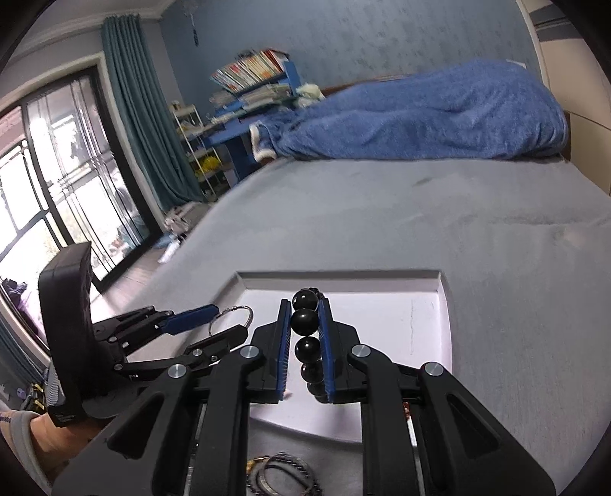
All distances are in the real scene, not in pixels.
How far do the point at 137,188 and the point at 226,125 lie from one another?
1.044 m

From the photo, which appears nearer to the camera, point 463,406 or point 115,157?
point 463,406

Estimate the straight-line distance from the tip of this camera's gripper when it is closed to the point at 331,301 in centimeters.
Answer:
17.1

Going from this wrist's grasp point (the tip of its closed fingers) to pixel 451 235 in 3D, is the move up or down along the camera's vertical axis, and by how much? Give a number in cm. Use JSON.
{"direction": "up", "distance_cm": 6.1}

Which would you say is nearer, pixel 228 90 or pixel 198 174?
pixel 228 90

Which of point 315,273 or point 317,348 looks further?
point 315,273

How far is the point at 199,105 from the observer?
1.812 meters

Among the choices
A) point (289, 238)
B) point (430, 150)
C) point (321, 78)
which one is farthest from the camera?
point (321, 78)

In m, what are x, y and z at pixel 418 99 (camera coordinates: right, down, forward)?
(0.485, -0.633, 0.746)

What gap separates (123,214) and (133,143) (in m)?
0.671

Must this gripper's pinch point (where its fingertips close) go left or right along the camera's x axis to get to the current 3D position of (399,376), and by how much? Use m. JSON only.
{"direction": "right", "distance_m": 0.031}

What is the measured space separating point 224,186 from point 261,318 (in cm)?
210.0

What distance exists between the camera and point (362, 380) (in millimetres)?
63

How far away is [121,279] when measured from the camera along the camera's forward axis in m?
1.571

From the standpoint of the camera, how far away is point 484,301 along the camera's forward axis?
0.213 m

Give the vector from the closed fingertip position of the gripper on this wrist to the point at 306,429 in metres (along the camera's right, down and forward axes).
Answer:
(0.002, 0.126, 0.038)

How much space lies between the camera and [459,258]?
284 millimetres

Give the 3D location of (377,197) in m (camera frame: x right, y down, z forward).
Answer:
(0.173, -0.122, 0.516)

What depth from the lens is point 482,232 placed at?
12.19 inches

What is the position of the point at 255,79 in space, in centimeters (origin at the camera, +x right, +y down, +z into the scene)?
(-34.5, -125.7, 137.3)

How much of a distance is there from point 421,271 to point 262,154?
0.941m

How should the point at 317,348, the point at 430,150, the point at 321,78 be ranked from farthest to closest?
the point at 321,78 > the point at 430,150 > the point at 317,348

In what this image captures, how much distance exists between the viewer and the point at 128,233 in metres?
1.781

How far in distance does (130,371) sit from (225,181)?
2260mm

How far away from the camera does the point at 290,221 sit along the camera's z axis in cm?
53.6

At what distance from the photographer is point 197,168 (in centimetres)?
201.5

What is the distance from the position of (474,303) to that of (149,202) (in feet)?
7.481
